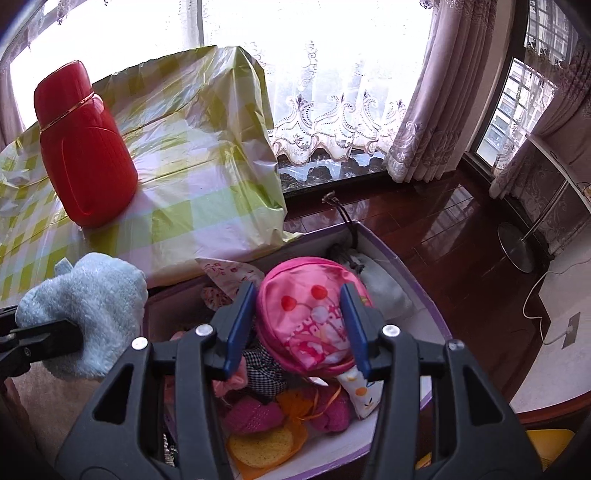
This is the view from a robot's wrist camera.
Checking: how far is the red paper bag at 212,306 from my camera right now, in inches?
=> Not found.
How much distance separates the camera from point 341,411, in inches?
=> Approximately 8.0 inches.
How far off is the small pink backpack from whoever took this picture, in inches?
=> Approximately 4.3 inches.
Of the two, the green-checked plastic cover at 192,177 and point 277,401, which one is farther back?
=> The green-checked plastic cover at 192,177.
